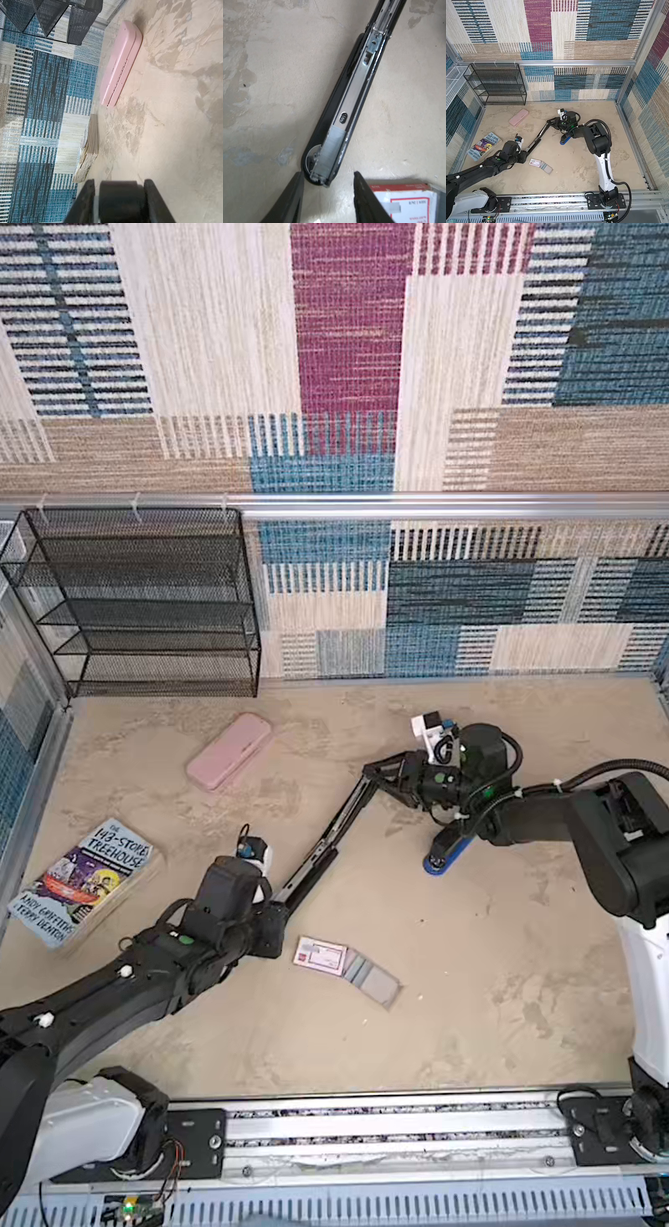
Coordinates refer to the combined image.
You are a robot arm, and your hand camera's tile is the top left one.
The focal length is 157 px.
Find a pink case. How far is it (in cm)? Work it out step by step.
Pixel: (122, 64)
Edge pixels: (106, 106), (134, 24)
Size in pixels = sqrt((134 - 106)^2 + (106 - 24)^2) = 87 px
True size: about 16.3 cm
Distance = focal length * true size / size in pixels = 157 * 16.3 / 87 = 29.4 cm
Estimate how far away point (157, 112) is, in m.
0.197
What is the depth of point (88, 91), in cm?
68.9
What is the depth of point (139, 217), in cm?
7.1
